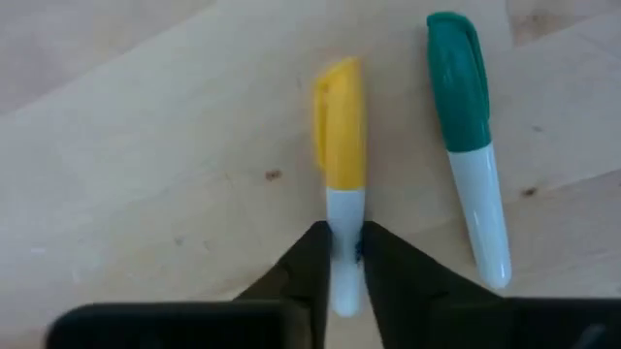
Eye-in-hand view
depth margin point (168,179) over point (373,48): 0.9 inches.
point (454,236) z distance from camera: 4.5 inches.
point (338,85) distance from viewpoint: 3.9 inches.
point (471,163) to point (338,85) straight line: 1.9 inches.
